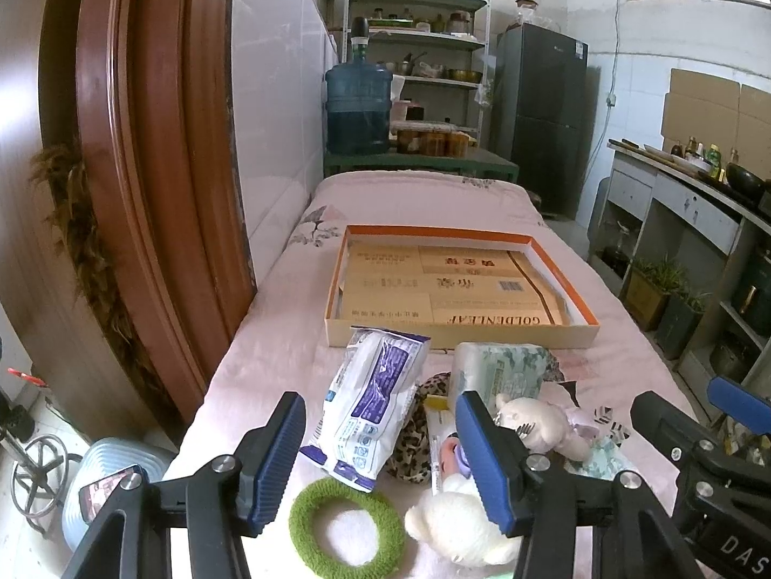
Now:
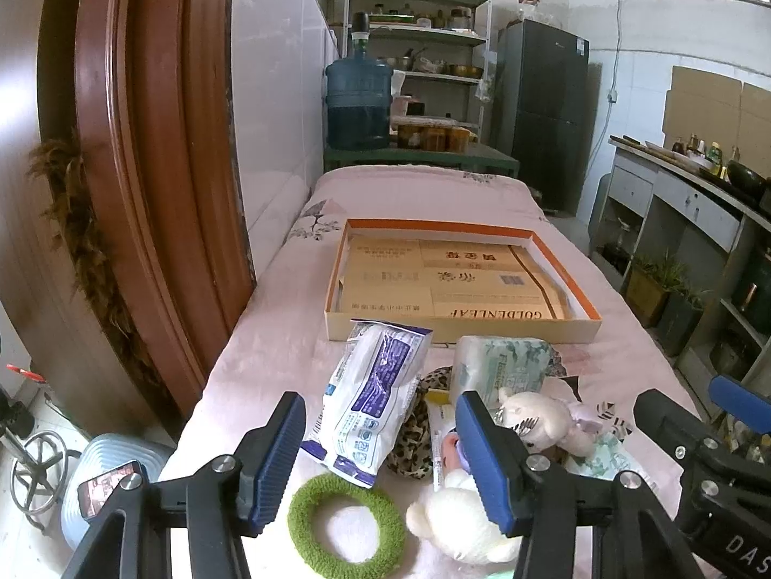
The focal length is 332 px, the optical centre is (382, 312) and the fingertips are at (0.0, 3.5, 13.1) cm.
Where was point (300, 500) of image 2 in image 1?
[301, 504]
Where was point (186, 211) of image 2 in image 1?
[188, 220]
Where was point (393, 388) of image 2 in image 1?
[392, 395]
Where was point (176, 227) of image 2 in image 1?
[178, 235]
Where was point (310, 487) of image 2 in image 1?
[311, 492]
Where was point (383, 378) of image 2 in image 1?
[383, 385]
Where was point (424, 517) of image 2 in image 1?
[423, 521]
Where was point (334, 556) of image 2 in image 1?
[334, 559]
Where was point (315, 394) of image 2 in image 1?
[315, 400]
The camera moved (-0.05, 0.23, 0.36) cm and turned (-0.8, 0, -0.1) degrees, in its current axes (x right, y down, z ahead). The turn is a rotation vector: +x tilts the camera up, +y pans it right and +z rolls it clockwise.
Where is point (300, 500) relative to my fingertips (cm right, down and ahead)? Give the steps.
In image 1: (301, 504)
Lens distortion: too large to triangulate
Depth ≈ 17.6 cm
Right of the camera ≈ -5.0 cm
Down from the camera ≈ 11.5 cm
Offset = (right, down, depth) - fingertips = (-5.0, 11.5, 17.6) - (0.0, 3.5, 13.1) = (-5.0, 8.0, 4.5) cm
If I closed now, would that point be between the fingertips? no
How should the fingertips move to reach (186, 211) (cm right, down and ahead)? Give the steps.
In image 1: (188, 220)
Lens distortion: too large to triangulate
Depth ≈ 24.9 cm
Right of the camera ≈ -17.4 cm
Down from the camera ≈ -9.0 cm
Offset = (right, down, depth) - fingertips = (-17.4, -9.0, 24.9) - (0.0, 3.5, 13.1) = (-17.4, -12.5, 11.8) cm
If I closed now, would that point be between the fingertips? no
